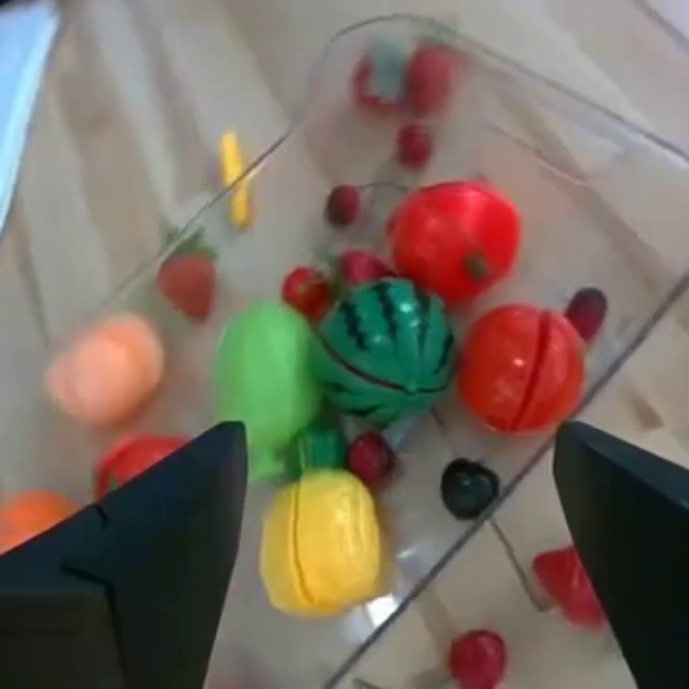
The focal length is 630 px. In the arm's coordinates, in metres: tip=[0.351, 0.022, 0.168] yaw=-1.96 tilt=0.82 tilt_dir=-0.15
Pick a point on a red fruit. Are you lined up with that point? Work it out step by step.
Red fruit: at (479, 647)
Spot straight below the gripper: (485, 557)
Offset right in the image: about -0.004 m
Offset up in the image: about -0.035 m
Image right, in the arm's axes = (cos(yaw), sin(yaw)) = (cos(-1.96), sin(-1.96)) = (-0.379, -0.925)
Image up, in the arm's axes = (-sin(yaw), cos(yaw)) = (0.925, -0.379)
Move = offset right * image right + offset up * image up = -0.004 * (-0.379, -0.925) + (-0.035) * (0.925, -0.379) = (-0.031, 0.017) m
New position = tip + move = (0.351, 0.022) + (-0.031, 0.017) = (0.320, 0.039) m
Distance to move = sqrt((-0.031)^2 + 0.017^2) = 0.035 m
Lined up (within 0.02 m)? 0.035 >= 0.02, so no
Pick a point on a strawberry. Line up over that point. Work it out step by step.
Strawberry: at (190, 266)
Spot straight below the gripper: (485, 557)
Offset right in the image: about -0.138 m
Offset up in the image: about 0.145 m
Image right, in the arm's axes = (cos(yaw), sin(yaw)) = (cos(-1.96), sin(-1.96)) = (-0.379, -0.925)
Image up, in the arm's axes = (-sin(yaw), cos(yaw)) = (0.925, -0.379)
Move = offset right * image right + offset up * image up = -0.138 * (-0.379, -0.925) + 0.145 * (0.925, -0.379) = (0.186, 0.073) m
New position = tip + move = (0.351, 0.022) + (0.186, 0.073) = (0.537, 0.095) m
Distance to move = sqrt(0.186^2 + 0.073^2) = 0.200 m
Lined up before moving (within 0.02 m)? 0.200 >= 0.02, so no
